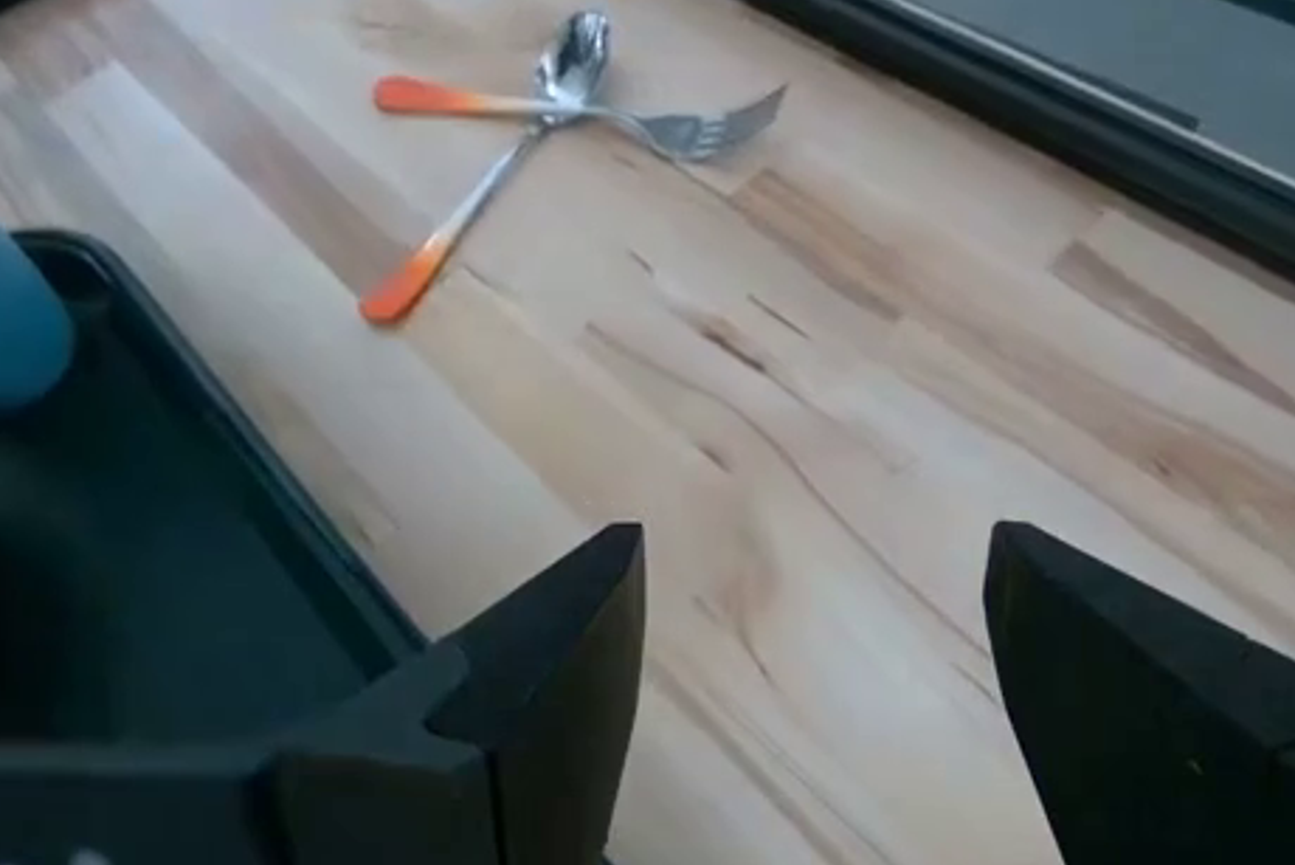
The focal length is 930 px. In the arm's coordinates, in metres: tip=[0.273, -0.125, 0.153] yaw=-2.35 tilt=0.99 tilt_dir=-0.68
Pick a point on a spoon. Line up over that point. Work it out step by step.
Spoon: at (572, 63)
Spot straight below the gripper: (865, 846)
Offset right in the image ≈ -0.103 m
Offset up in the image ≈ 0.315 m
Image right, in the arm's axes = (cos(yaw), sin(yaw)) = (cos(-2.35), sin(-2.35)) = (-0.703, -0.711)
Image up, in the arm's axes = (-sin(yaw), cos(yaw)) = (0.711, -0.703)
Move = offset right × image right + offset up × image up = -0.103 × (-0.703, -0.711) + 0.315 × (0.711, -0.703) = (0.296, -0.148) m
Goal = tip + move = (0.273, -0.125) + (0.296, -0.148) = (0.569, -0.273) m
Distance to move = √(0.296² + (-0.148)²) = 0.331 m
Lined up already (within 0.02 m)? 0.331 ≥ 0.02, so no
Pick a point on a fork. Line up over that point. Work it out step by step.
Fork: at (685, 136)
Spot straight below the gripper: (865, 846)
Offset right in the image ≈ -0.053 m
Offset up in the image ≈ 0.273 m
Image right, in the arm's axes = (cos(yaw), sin(yaw)) = (cos(-2.35), sin(-2.35)) = (-0.703, -0.711)
Image up, in the arm's axes = (-sin(yaw), cos(yaw)) = (0.711, -0.703)
Move = offset right × image right + offset up × image up = -0.053 × (-0.703, -0.711) + 0.273 × (0.711, -0.703) = (0.231, -0.154) m
Goal = tip + move = (0.273, -0.125) + (0.231, -0.154) = (0.504, -0.279) m
Distance to move = √(0.231² + (-0.154)²) = 0.278 m
Lined up already (within 0.02 m)? 0.278 ≥ 0.02, so no
